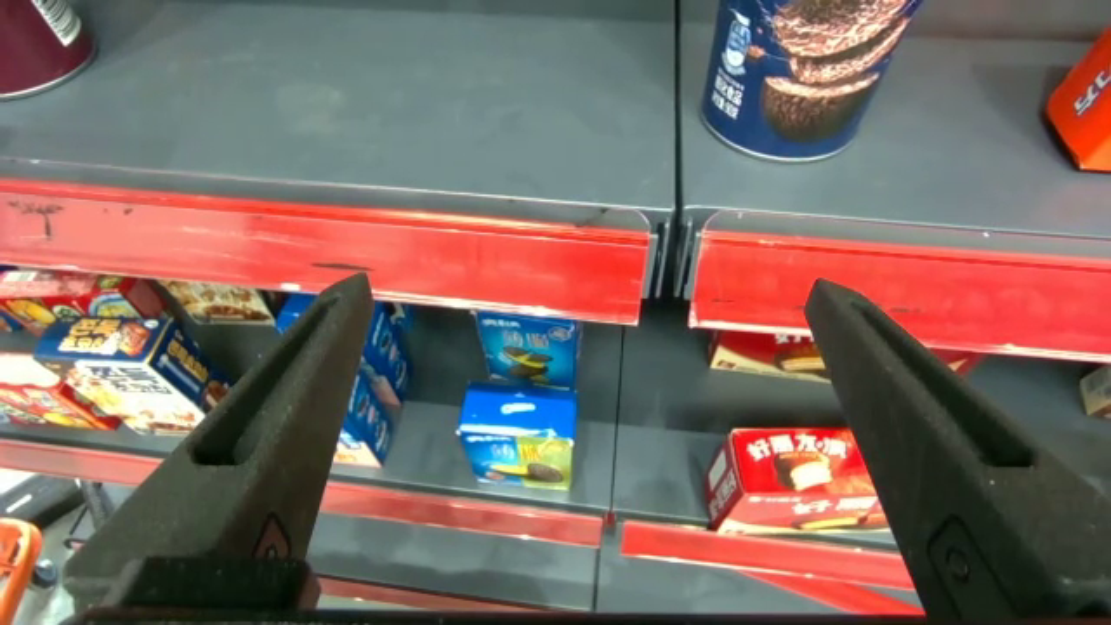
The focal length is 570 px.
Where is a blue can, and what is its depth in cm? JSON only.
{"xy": [801, 59], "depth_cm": 19.6}
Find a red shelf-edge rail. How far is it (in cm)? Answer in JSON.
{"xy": [518, 266], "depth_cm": 23.7}
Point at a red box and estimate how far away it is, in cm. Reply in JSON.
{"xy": [788, 483], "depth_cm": 44.9}
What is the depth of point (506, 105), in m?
0.264
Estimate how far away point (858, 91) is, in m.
0.203
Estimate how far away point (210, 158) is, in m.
0.253
